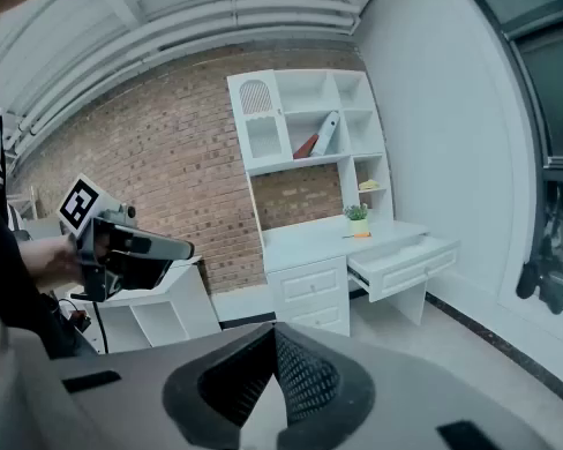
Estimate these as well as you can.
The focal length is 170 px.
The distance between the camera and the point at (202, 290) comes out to 1.23 m.
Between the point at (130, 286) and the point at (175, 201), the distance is 1.29 m.
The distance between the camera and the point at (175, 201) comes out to 1.28 m.
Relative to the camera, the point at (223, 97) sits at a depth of 1.23 m.
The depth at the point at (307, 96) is 1.23 m.
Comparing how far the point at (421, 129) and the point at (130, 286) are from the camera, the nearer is the point at (130, 286).
